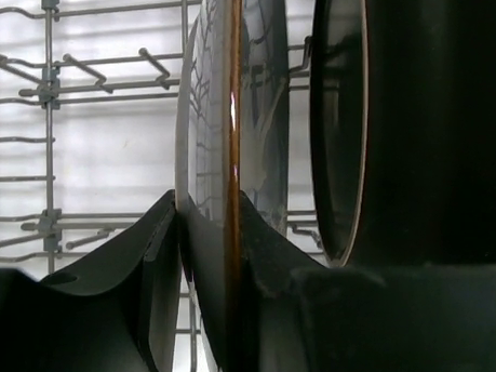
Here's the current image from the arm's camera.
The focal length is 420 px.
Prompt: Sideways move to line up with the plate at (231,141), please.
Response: Right 8 millimeters.

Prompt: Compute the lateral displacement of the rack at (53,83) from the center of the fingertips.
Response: Left 122 millimeters.

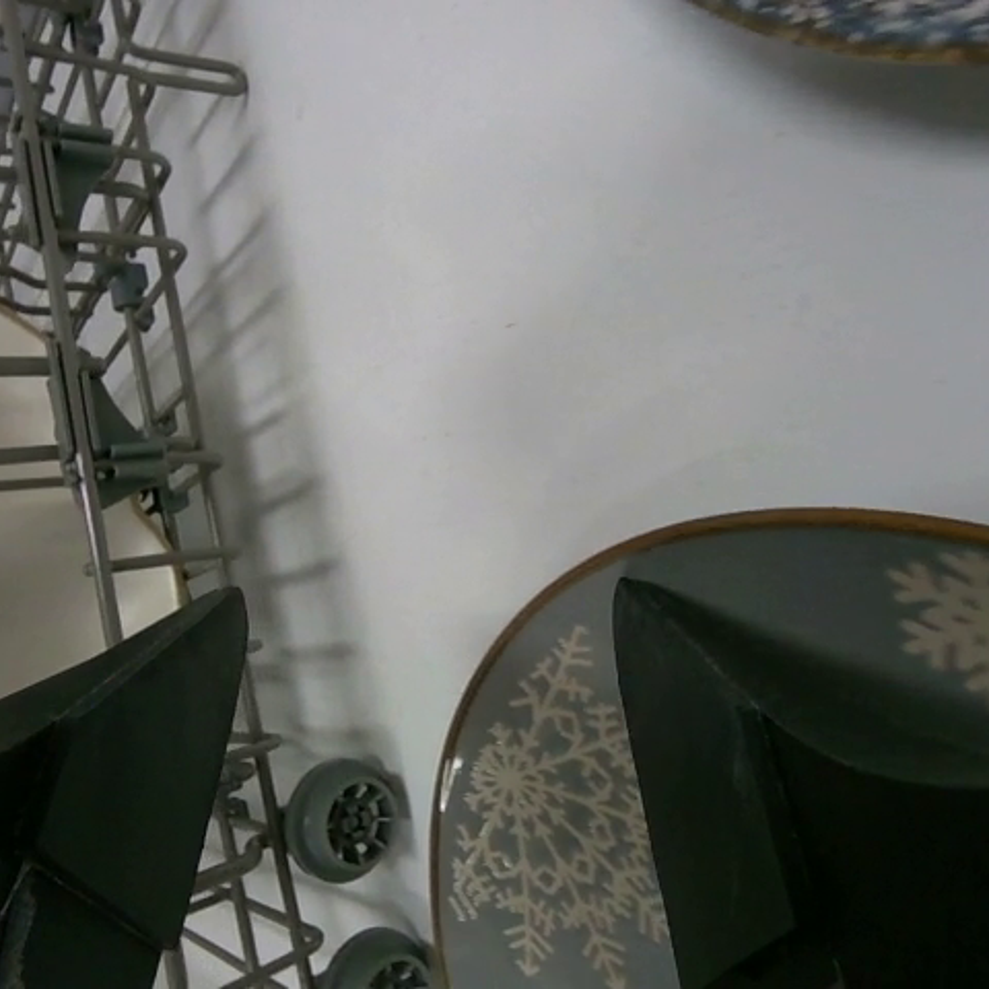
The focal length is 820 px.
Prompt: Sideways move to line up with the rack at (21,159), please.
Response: Left 116 millimeters.

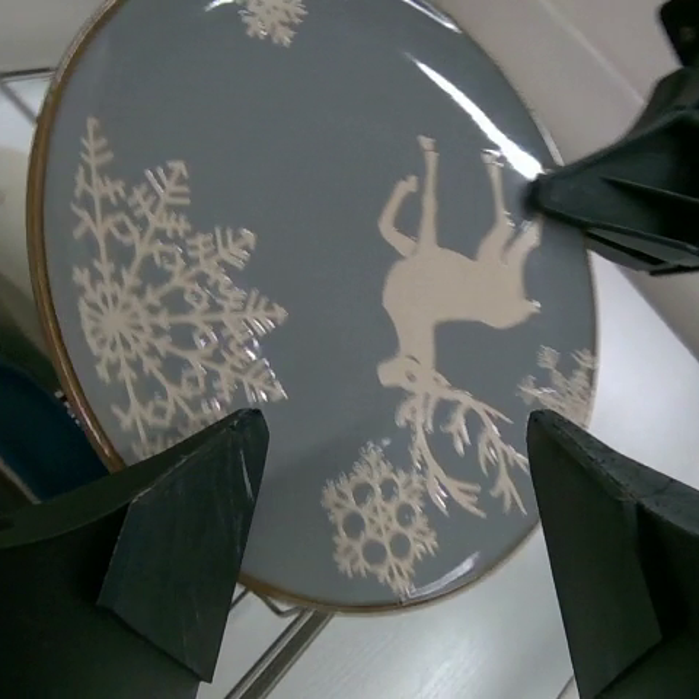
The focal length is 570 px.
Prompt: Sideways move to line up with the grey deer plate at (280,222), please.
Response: Left 35 millimeters.

